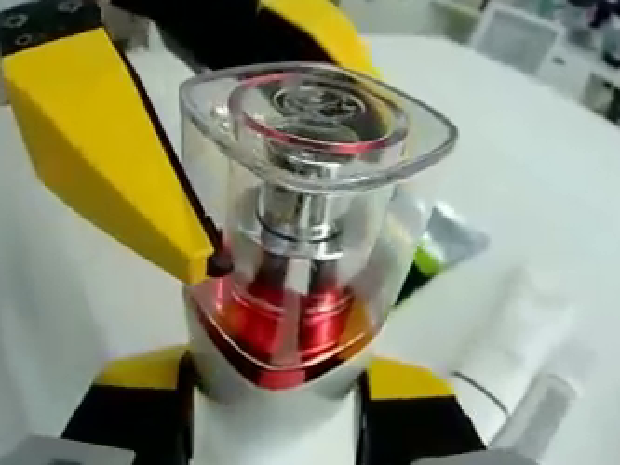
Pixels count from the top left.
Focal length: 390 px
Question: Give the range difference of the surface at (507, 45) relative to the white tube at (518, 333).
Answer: 126.8 centimeters

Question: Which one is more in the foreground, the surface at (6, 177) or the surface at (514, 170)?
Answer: the surface at (6, 177)

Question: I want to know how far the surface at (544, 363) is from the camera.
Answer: 19.8 centimeters

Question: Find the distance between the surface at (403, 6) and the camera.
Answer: 230.8 centimeters

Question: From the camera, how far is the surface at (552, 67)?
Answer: 180.6 centimeters

